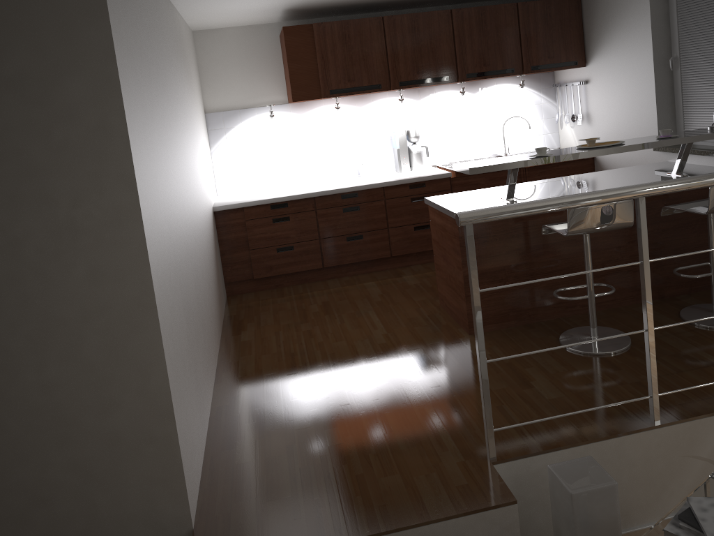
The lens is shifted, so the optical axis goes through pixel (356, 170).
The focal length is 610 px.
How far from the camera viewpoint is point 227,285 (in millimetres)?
5262

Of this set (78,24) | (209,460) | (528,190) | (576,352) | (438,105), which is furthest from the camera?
(438,105)

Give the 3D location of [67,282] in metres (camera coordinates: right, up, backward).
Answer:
(-1.03, -0.40, -2.17)

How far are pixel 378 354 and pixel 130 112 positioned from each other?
219 cm

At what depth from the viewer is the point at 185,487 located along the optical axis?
7.57 feet

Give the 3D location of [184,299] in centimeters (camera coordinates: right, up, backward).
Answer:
(-82, -61, -290)

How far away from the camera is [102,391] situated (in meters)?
2.22

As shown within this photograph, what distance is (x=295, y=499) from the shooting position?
7.98ft

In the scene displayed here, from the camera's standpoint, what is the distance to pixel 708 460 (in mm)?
2692

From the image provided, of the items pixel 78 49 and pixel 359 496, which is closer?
pixel 78 49

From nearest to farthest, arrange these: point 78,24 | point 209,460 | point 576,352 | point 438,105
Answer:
1. point 78,24
2. point 209,460
3. point 576,352
4. point 438,105

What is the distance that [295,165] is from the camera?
231 inches

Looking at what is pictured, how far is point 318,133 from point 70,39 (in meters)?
3.83

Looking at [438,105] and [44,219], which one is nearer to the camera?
[44,219]

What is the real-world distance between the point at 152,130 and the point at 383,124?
3519 millimetres

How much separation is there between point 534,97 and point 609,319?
9.66 feet

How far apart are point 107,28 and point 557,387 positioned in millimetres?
2616

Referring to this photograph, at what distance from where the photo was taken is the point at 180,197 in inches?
128

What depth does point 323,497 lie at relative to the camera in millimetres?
2424

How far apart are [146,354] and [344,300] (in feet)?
8.74

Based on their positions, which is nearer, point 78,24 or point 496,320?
point 78,24

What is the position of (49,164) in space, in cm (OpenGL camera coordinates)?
(-107, 2, -212)

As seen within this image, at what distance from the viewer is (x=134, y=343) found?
2.23 m
